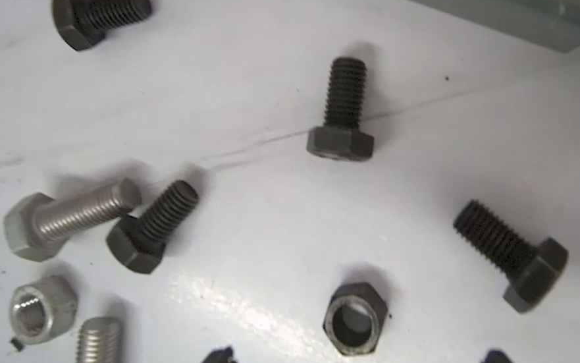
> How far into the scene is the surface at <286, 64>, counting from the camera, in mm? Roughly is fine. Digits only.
173
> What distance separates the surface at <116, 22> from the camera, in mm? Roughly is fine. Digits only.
188
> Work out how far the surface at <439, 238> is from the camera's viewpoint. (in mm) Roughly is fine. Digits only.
158
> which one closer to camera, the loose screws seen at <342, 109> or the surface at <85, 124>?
loose screws seen at <342, 109>
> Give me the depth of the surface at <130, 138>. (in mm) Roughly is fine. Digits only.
204
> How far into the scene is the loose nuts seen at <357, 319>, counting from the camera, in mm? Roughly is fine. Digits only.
171
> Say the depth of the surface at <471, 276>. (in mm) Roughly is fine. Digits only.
155
